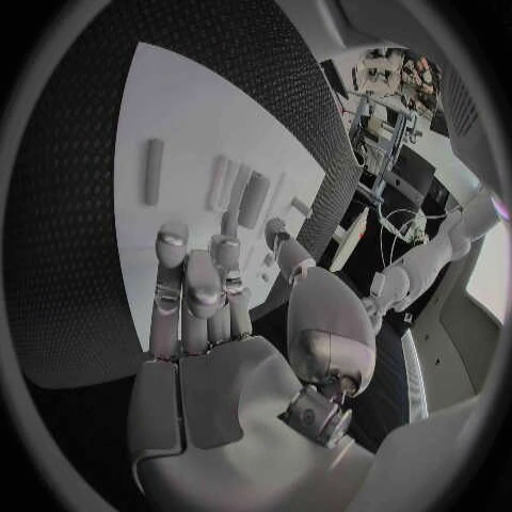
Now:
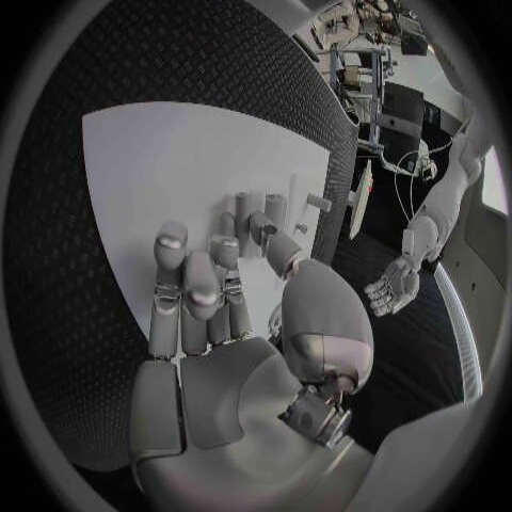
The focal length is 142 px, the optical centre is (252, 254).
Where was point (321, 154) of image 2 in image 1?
[317, 170]
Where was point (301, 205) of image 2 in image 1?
[285, 202]
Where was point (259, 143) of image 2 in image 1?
[264, 132]
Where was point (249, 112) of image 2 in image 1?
[266, 107]
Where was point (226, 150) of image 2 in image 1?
[236, 124]
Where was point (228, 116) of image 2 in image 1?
[246, 100]
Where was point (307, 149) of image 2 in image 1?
[304, 159]
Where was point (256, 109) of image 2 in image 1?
[272, 107]
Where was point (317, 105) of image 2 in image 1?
[325, 128]
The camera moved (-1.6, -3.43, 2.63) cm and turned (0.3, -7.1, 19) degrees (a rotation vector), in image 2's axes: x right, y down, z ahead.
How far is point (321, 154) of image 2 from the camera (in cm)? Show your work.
Match in image 1: (317, 170)
Lens distortion: too large to triangulate
Estimated depth ≈ 24.4 cm
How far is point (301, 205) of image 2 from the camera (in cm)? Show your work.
Match in image 1: (285, 202)
Lens distortion: too large to triangulate
Estimated depth ≈ 23.6 cm
